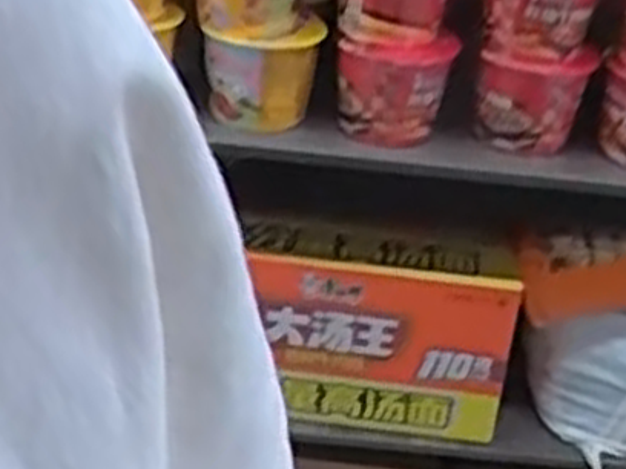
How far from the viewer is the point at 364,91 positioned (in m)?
1.25

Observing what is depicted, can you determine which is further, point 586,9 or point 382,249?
point 382,249

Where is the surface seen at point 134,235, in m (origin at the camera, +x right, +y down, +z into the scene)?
(-0.033, 0.000, 0.220)

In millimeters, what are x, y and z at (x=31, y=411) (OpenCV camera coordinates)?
(-49, 31, 210)

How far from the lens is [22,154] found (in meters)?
0.20

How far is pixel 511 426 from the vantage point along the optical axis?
4.983 feet

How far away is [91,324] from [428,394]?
1241 mm

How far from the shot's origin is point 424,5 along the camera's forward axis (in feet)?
4.10

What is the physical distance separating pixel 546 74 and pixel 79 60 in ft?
3.48

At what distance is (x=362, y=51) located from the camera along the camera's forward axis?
1.25 m

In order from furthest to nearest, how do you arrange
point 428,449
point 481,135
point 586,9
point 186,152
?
point 428,449 → point 481,135 → point 586,9 → point 186,152

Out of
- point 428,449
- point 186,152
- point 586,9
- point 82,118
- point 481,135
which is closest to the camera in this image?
point 82,118

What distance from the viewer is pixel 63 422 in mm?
214

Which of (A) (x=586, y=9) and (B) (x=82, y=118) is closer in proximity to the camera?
(B) (x=82, y=118)

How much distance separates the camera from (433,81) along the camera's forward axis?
1.26 metres

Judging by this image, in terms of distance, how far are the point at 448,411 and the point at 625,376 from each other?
0.22 metres

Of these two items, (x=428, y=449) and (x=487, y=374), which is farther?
(x=428, y=449)

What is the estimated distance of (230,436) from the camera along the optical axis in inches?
9.82

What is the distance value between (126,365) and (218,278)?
3.0cm

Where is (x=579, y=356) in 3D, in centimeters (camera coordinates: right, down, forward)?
(32.2, 14.8, 144.4)

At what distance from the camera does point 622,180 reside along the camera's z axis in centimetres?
129.4

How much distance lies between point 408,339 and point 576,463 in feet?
0.90

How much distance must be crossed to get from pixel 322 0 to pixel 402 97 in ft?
0.58
